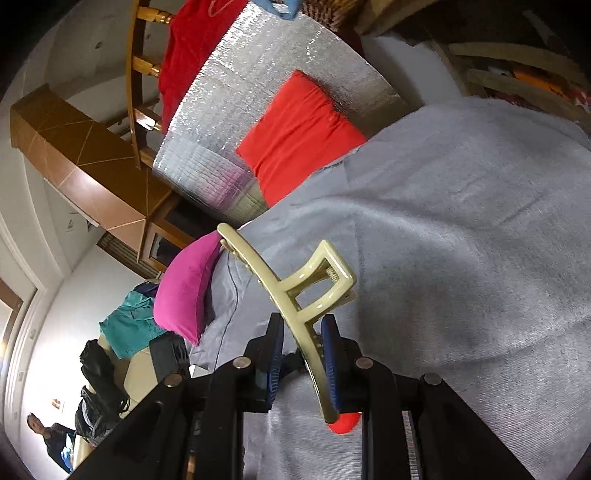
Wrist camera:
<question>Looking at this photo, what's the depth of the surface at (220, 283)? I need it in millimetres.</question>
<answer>679</answer>
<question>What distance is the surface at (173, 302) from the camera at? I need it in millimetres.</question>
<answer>646</answer>
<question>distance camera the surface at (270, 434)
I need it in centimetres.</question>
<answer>21.9</answer>
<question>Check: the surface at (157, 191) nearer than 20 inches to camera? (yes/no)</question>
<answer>no</answer>
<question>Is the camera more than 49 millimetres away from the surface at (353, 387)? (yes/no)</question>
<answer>yes</answer>
